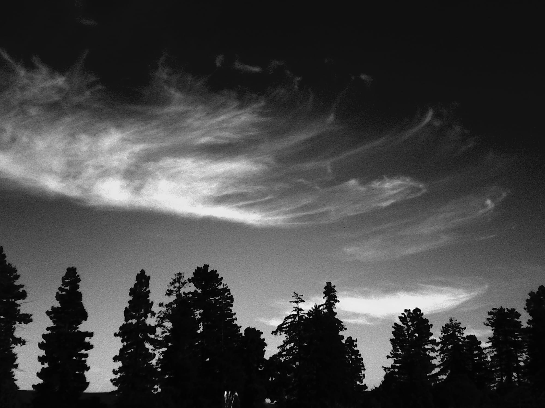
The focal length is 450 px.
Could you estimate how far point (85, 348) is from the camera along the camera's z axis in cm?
4834

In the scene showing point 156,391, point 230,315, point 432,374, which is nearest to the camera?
point 156,391

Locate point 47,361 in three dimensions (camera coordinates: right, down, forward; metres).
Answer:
(-23.27, 16.31, 46.53)

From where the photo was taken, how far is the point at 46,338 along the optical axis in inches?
1870

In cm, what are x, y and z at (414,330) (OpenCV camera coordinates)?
(2369, 2123, 7538)

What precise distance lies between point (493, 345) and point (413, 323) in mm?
16410

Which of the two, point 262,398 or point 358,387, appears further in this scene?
point 358,387

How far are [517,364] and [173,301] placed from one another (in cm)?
6047

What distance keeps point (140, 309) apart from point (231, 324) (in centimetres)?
1199

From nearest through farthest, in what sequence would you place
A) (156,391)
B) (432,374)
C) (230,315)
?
1. (156,391)
2. (230,315)
3. (432,374)

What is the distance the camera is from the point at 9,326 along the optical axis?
151ft

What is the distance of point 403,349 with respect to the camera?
73.2 m

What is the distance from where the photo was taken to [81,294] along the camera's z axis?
2007 inches

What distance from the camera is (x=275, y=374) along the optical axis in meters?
56.1

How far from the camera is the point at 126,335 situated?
47.3 metres

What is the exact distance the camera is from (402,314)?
254 ft

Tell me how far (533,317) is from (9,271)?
6412 centimetres

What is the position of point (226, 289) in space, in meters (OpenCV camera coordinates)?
(-5.87, 10.92, 57.56)

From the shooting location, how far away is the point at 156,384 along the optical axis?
1821 inches

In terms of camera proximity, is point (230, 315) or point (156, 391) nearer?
point (156, 391)

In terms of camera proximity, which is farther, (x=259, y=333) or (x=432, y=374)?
(x=432, y=374)

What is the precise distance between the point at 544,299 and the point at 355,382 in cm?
3263

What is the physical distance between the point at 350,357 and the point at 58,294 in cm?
4746
